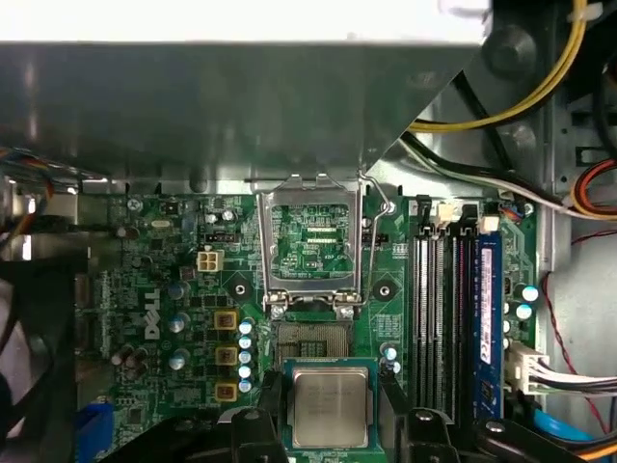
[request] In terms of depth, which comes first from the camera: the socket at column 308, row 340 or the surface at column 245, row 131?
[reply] the surface at column 245, row 131
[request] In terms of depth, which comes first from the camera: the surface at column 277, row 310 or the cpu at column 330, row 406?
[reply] the cpu at column 330, row 406
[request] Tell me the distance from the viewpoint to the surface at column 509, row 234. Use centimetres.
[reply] 20.0 centimetres
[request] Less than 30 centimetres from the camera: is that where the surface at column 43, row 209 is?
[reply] yes
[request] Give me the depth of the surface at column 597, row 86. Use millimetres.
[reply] 182 millimetres
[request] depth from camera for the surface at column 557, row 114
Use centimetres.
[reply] 20.4 centimetres
